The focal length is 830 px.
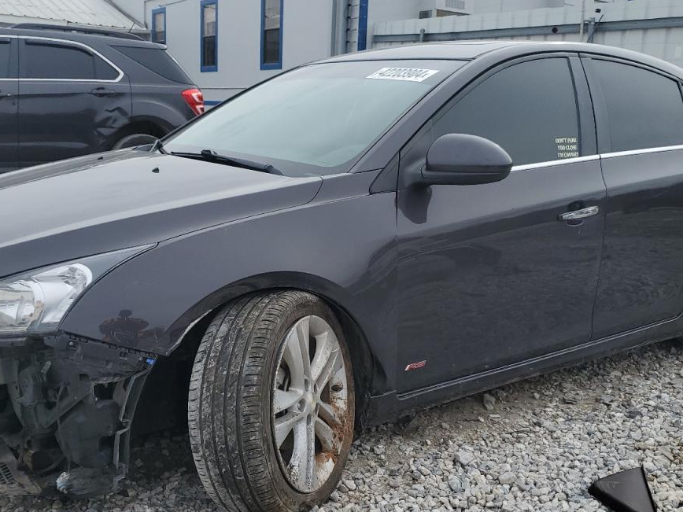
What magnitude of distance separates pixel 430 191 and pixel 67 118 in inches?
271

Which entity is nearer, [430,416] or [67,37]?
[430,416]

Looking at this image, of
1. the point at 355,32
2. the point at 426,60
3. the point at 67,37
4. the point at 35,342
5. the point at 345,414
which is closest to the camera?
the point at 35,342

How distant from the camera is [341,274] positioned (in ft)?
9.25

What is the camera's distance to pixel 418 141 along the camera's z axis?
3132 mm

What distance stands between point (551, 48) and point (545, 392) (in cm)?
164

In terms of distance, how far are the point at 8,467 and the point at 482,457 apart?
70.5 inches

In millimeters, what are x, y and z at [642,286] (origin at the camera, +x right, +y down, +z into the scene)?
(1434, 147, 3921)

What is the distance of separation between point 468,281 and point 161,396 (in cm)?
124

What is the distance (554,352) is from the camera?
363 cm

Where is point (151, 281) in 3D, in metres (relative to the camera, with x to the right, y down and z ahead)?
(-0.56, 0.08, 2.46)

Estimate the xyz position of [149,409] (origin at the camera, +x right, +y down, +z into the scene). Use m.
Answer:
(-0.64, 0.51, 2.74)

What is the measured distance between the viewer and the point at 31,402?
2.36m

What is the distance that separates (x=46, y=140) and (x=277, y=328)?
7.22 m

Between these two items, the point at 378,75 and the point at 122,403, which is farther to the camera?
the point at 378,75

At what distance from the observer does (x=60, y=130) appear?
29.6 feet

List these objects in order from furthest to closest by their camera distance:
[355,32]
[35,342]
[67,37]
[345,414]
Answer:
1. [355,32]
2. [67,37]
3. [345,414]
4. [35,342]

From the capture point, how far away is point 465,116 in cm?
332

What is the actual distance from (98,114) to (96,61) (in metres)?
0.61

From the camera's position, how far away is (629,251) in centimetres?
380

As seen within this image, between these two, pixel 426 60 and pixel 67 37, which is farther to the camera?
pixel 67 37

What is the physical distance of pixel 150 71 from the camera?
9.44 m

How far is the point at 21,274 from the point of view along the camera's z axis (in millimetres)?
2397
